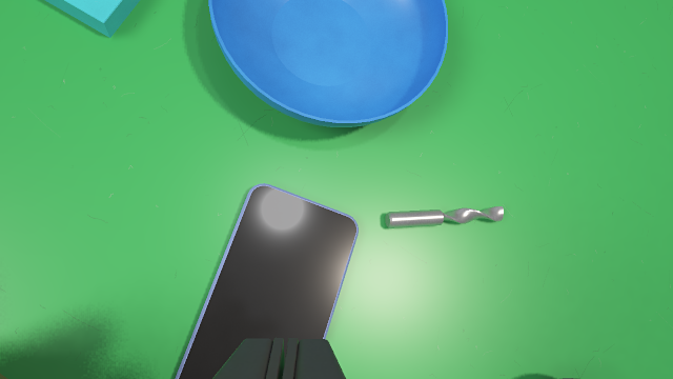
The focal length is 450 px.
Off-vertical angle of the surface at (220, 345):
90°
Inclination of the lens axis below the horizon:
71°
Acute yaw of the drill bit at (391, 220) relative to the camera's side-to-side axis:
5°
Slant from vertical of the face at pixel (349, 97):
66°
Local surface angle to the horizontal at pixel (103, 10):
0°
